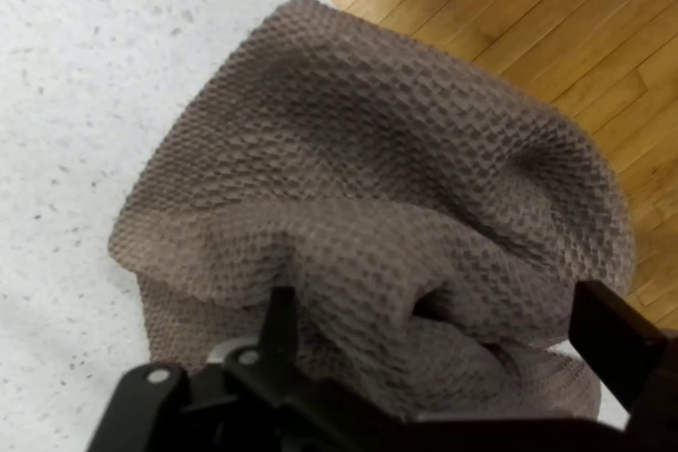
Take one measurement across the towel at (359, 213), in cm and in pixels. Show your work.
True size ≈ 16.9 cm
Endpoints: (150, 160), (629, 281)
Size in the image = √((629 - 150)² + (281 - 160)²) = 494 px
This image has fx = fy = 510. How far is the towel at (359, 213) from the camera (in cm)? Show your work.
Distance = focal length · true size / size in the image = 510 · 16.9 / 494 = 17.4 cm
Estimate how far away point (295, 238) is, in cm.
14.7
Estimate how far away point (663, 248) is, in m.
1.10
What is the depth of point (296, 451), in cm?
9.6
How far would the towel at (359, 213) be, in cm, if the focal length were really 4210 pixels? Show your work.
Distance = focal length · true size / size in the image = 4210 · 16.9 / 494 = 144.0 cm
